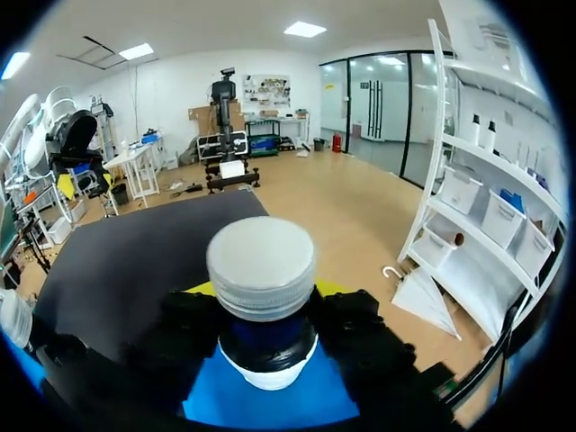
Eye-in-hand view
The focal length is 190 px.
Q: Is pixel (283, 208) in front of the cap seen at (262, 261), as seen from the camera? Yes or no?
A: no
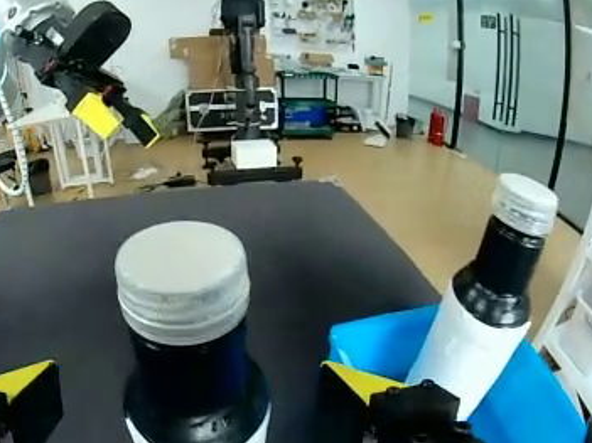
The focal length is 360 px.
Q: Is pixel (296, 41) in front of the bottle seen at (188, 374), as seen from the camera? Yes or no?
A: no
